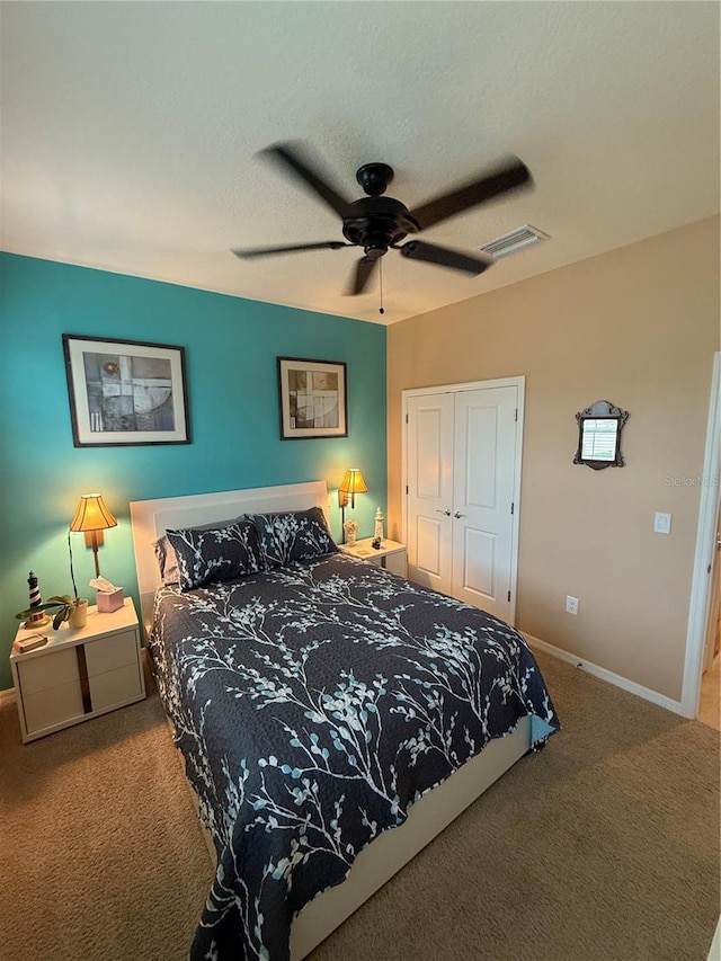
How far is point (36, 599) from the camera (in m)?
2.375
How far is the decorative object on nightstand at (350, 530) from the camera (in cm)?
384.6
